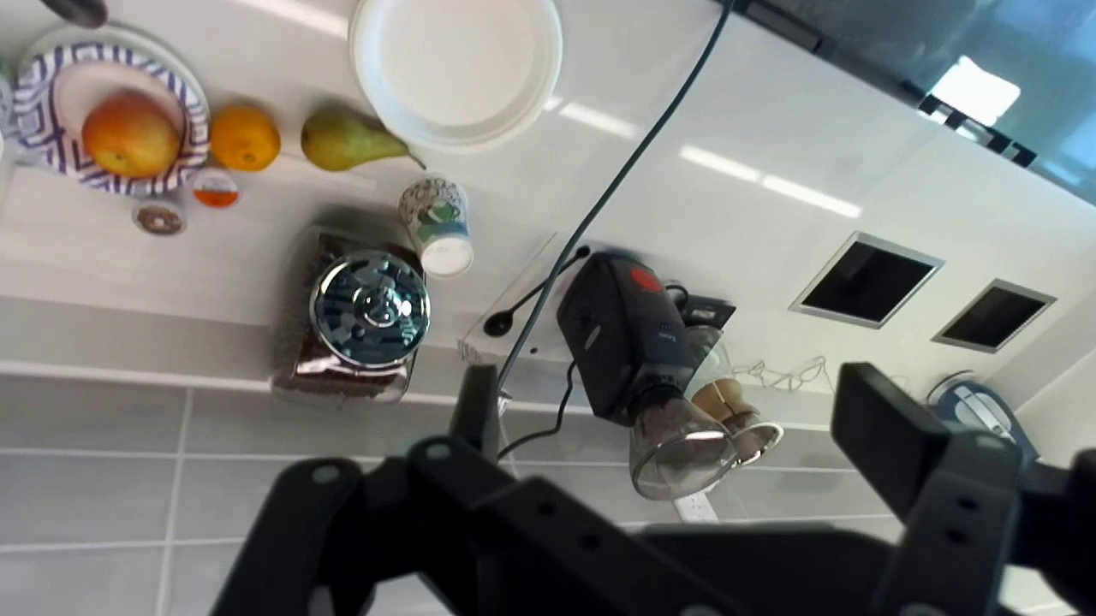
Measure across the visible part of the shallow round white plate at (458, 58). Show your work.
Actual span ≈ 21.7 cm
Opposite edges: (357, 76), (557, 76)
Apparent span = 557 - 357 = 200 px
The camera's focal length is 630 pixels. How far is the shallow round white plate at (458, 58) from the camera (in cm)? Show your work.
Depth = focal length × actual span / apparent span = 630 × 21.7 / 200 = 68.4 cm
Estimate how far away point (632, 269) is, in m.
0.900
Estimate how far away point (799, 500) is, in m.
1.134
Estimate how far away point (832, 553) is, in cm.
9.0
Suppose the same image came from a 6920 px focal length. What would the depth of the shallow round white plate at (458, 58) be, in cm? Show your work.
Depth = focal length × actual span / apparent span = 6920 × 21.7 / 200 = 750.8 cm
